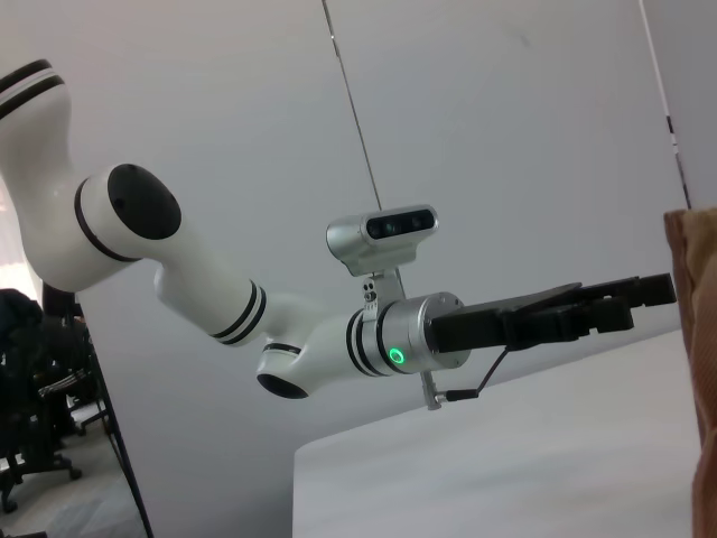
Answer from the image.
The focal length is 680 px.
**From this vantage point, how far off is pixel (697, 118)? Roughly is fine. Tell me briefly.**
Pixel (697, 118) lies at roughly 34 inches from the camera.

**Work out whether pixel (191, 287) or pixel (449, 240) is the more distant one. Tell me briefly.**
Measured from the camera, the farther of pixel (191, 287) and pixel (449, 240) is pixel (449, 240).

**how far away is pixel (492, 189) from pixel (5, 508)
Roughly is fine. Tell me briefly.**
Pixel (492, 189) lies at a distance from pixel (5, 508) of about 130 inches.

